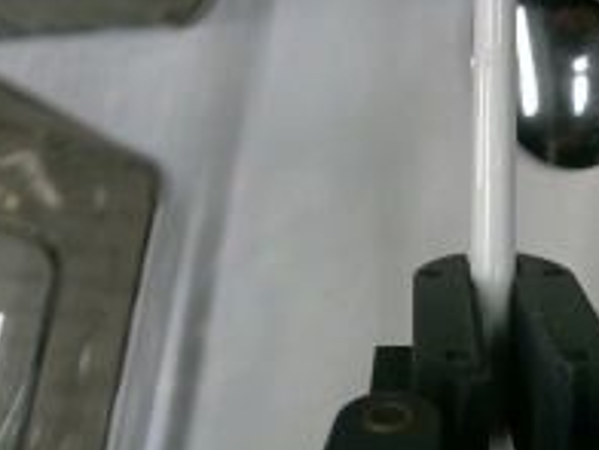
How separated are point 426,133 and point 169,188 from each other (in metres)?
0.080

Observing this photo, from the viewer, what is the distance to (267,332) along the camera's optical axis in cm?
18.2

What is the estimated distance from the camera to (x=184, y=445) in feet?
0.609

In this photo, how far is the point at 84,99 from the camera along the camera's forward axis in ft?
0.774

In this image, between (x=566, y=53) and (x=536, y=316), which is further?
(x=566, y=53)

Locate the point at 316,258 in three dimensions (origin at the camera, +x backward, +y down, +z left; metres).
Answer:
(-0.181, 0.009, -0.005)

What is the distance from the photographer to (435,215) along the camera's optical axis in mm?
168

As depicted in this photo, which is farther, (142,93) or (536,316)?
(142,93)

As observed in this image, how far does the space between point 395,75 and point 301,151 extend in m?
0.034

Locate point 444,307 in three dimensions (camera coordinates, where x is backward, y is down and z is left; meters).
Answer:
(-0.088, 0.011, -0.020)

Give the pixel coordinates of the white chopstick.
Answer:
(490, 93)

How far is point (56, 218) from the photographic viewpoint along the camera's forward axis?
177 millimetres

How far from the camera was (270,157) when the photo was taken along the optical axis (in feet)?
0.643

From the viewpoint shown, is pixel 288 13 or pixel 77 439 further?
pixel 288 13

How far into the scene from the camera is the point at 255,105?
8.00 inches

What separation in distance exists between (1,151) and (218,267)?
0.060 metres

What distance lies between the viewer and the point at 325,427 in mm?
168

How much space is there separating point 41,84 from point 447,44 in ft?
0.465
